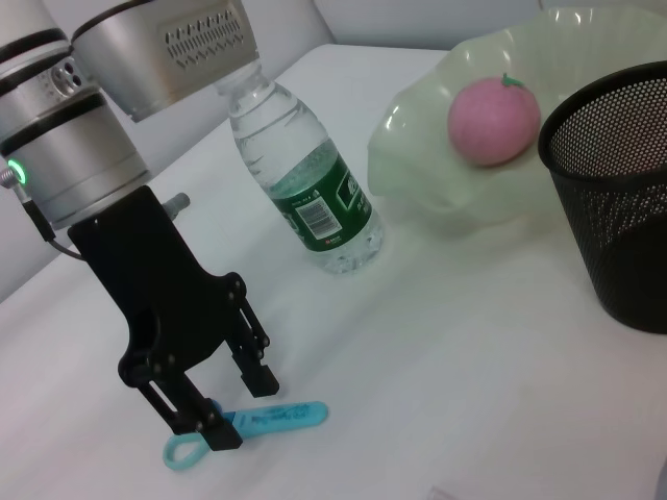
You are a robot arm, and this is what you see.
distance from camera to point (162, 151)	0.853 m
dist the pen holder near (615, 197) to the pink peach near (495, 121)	0.191 m
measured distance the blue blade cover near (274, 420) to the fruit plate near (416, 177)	0.207 m
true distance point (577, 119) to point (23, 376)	0.551 m
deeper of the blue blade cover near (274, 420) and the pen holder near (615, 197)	the blue blade cover
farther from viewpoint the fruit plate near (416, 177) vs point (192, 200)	point (192, 200)
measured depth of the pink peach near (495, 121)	0.441 m
